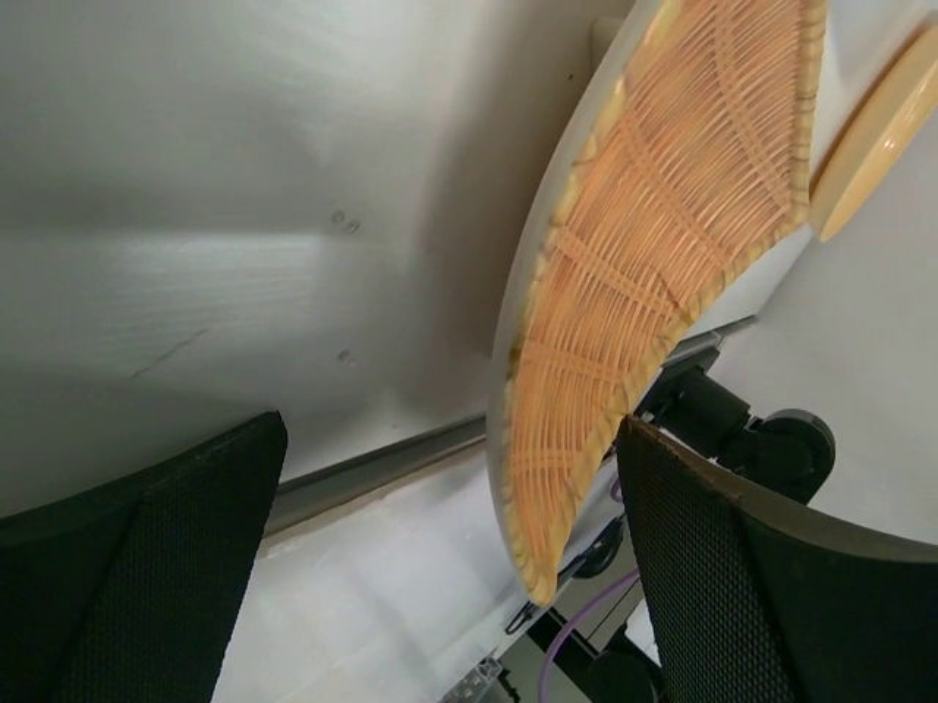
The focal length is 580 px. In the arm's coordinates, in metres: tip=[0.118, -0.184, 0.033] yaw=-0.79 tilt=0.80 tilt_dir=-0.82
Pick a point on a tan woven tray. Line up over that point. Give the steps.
Tan woven tray: at (679, 183)
Going straight down, the gripper lands at: (376, 361)
Offset right in the picture ≈ 0.144 m
Offset up in the picture ≈ -0.008 m, after correcting for the viewing angle (in raw pixels, the point is above the landing spot)
Picture right, in the arm's axes = (cos(yaw), sin(yaw)) = (cos(-0.79), sin(-0.79)) = (0.704, -0.710)
Picture up, in the arm's axes = (-sin(yaw), cos(yaw)) = (0.710, 0.704)
Move = offset right × picture right + offset up × picture up = 0.144 × (0.704, -0.710) + (-0.008) × (0.710, 0.704) = (0.096, -0.108) m
Target = tip + move = (0.118, -0.184) + (0.096, -0.108) = (0.214, -0.292) m
Distance to move = √(0.096² + (-0.108)²) = 0.144 m
Lined up before the move (within 0.02 m)? 0.144 ≥ 0.02, so no
